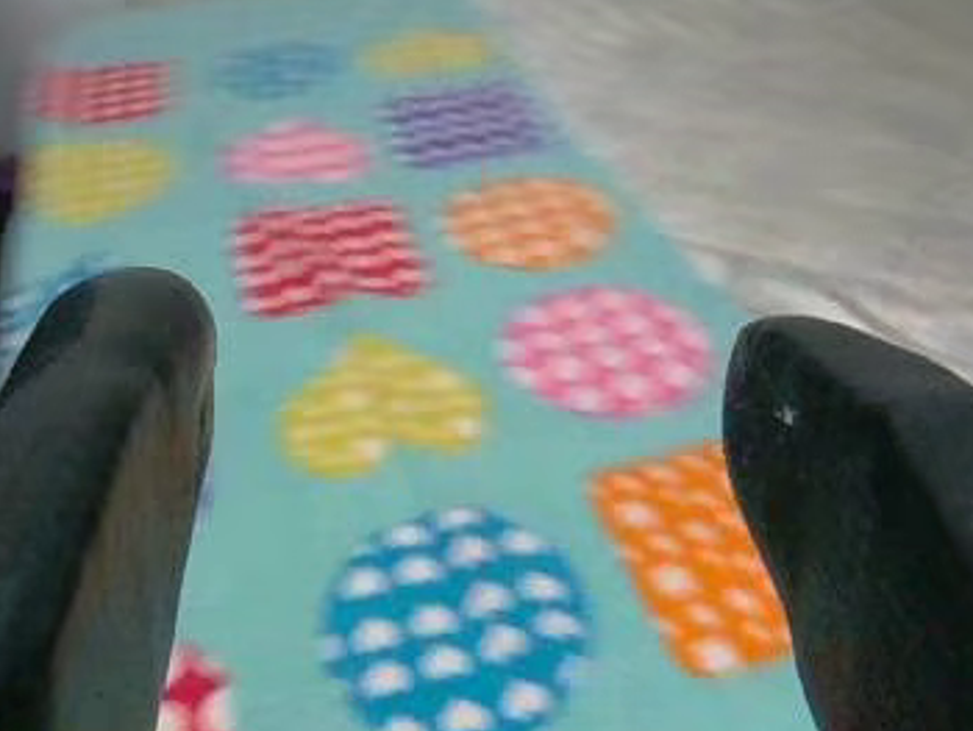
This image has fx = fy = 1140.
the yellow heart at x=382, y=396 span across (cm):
12
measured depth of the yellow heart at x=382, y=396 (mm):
697
